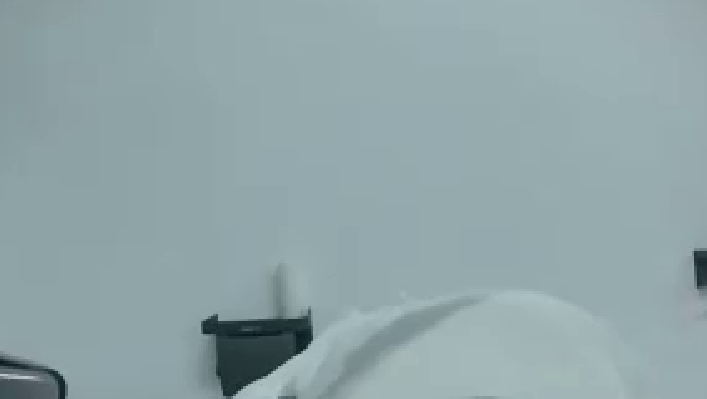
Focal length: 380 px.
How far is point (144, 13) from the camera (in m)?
0.77
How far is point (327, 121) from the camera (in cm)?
77.3
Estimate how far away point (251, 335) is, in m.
0.61
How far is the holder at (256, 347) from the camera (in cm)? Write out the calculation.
Physical size ≈ 17.2 cm
Edge pixels: (215, 358), (311, 330)
Size in the image = √((311 − 215)² + (358 − 330)²) = 100 px
Depth = focal length × physical size ÷ size in the image = 380 × 17.2 ÷ 100 = 65.4 cm
